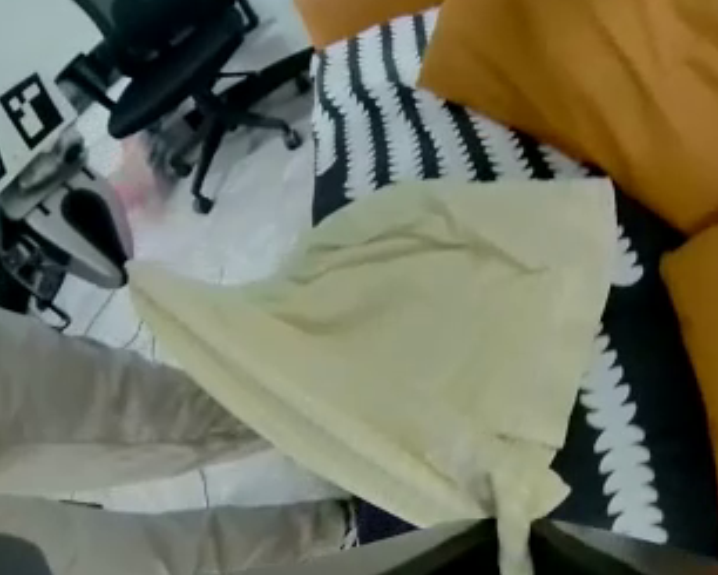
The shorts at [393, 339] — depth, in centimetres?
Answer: around 32.5 centimetres
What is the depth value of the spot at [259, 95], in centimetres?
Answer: around 175.0 centimetres
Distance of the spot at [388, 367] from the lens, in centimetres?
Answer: around 30.7 centimetres
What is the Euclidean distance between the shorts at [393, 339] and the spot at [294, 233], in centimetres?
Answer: around 100.0 centimetres
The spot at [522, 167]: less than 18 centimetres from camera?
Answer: no
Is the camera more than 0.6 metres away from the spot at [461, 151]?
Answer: no
